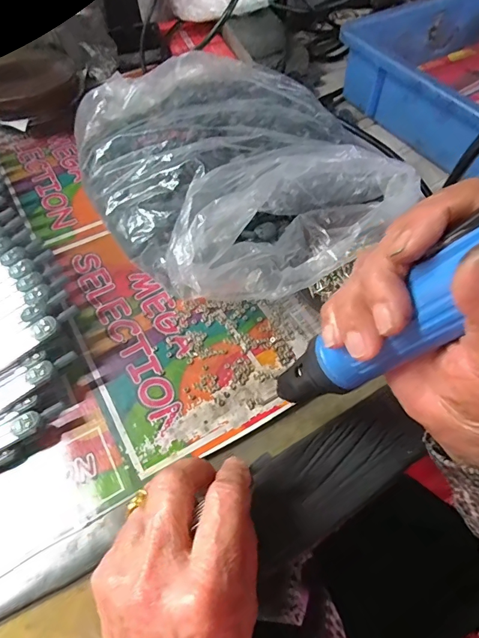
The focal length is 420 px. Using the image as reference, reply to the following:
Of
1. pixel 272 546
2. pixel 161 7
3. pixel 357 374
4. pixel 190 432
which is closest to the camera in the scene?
pixel 357 374

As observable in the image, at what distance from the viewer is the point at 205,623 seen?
0.16 metres

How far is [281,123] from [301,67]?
18.4 cm

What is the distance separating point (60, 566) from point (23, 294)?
17.9 centimetres

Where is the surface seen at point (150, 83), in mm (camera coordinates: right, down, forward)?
(-78, -209, 371)

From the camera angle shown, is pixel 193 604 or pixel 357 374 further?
pixel 357 374

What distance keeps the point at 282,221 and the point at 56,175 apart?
234 mm

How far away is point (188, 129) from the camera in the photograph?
0.37 metres

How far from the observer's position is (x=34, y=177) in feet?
1.38

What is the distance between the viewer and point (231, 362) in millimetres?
310

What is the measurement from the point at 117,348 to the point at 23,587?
6.11 inches

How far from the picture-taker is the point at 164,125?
1.227 ft

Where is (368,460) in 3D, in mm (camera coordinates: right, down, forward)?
(82, 89, 265)

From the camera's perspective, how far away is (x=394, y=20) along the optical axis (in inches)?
18.02

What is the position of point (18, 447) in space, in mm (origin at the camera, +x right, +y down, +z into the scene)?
(-140, 81, 265)

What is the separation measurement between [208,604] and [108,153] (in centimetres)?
35.1

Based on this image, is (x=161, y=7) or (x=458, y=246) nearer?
(x=458, y=246)

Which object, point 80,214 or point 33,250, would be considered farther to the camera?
point 80,214

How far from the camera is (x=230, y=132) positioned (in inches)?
14.73

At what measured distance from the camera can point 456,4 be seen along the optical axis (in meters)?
0.49

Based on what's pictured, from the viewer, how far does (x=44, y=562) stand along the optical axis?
23.5cm

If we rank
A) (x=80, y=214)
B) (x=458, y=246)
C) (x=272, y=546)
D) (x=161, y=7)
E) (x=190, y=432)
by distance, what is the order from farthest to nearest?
(x=161, y=7) → (x=80, y=214) → (x=190, y=432) → (x=272, y=546) → (x=458, y=246)

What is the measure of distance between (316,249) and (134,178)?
0.546ft
